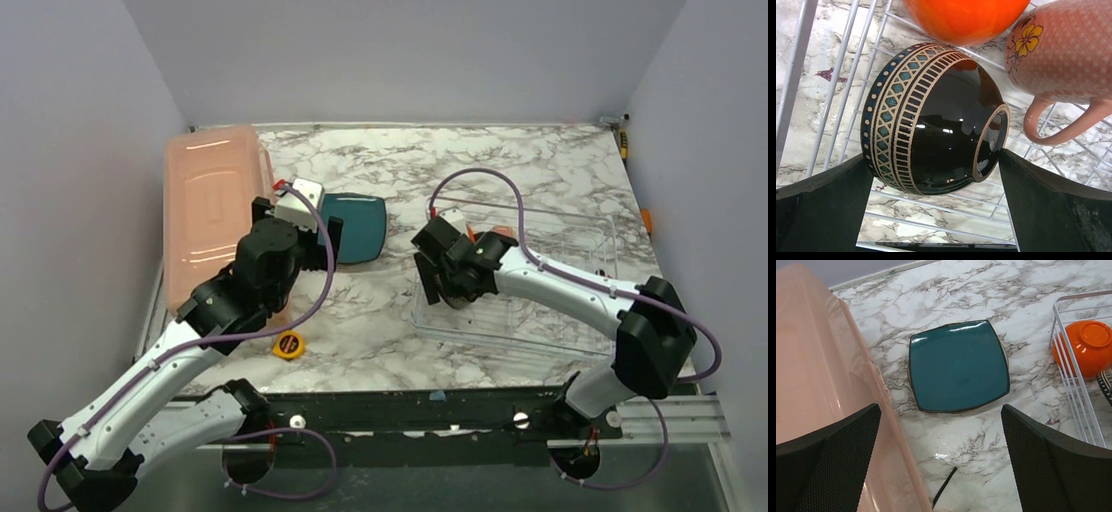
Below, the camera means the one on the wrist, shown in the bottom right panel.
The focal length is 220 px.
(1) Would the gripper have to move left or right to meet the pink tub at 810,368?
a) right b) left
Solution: b) left
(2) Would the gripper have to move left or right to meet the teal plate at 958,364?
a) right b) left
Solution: a) right
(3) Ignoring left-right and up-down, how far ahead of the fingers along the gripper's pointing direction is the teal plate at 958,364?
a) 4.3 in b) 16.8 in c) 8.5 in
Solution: c) 8.5 in
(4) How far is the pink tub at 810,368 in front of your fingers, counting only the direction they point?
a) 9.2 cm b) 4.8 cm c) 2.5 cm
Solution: a) 9.2 cm
